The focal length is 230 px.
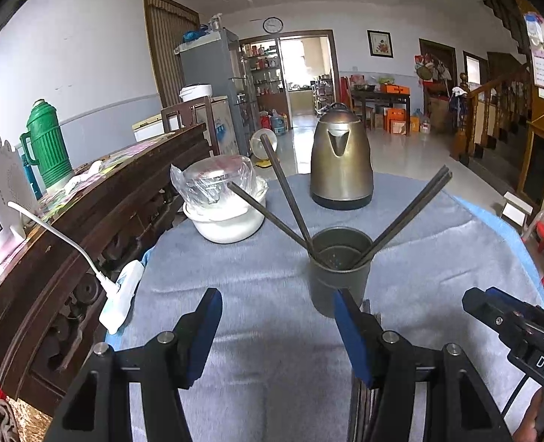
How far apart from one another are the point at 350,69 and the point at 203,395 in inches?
191.26

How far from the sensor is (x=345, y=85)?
363.9 cm

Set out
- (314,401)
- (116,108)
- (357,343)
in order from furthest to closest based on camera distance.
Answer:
(116,108)
(314,401)
(357,343)

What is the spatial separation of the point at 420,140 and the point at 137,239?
404.3 cm

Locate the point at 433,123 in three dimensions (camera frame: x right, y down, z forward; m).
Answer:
(3.246, -2.034, 3.522)

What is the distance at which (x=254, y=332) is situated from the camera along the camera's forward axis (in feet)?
0.953

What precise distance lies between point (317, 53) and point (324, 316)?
4945mm

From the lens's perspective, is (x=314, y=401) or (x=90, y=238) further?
(x=90, y=238)

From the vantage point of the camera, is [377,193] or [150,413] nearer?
[150,413]

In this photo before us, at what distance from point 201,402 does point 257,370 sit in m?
0.086

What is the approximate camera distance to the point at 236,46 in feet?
8.309

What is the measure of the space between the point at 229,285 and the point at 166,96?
2.553 meters

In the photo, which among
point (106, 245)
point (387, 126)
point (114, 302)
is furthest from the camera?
point (387, 126)

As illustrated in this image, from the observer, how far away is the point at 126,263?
443 millimetres

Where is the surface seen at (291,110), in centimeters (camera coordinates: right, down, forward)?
(39.1, -229.3, 434.9)

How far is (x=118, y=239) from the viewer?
0.423 meters

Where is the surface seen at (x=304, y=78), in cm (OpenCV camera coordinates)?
(66.7, -297.9, 410.4)

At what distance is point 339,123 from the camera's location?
438 mm

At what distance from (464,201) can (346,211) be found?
0.362m

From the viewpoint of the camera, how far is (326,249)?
295 mm

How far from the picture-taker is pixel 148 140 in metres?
0.783

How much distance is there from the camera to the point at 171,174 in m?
0.431

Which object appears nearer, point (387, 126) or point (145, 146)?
point (145, 146)
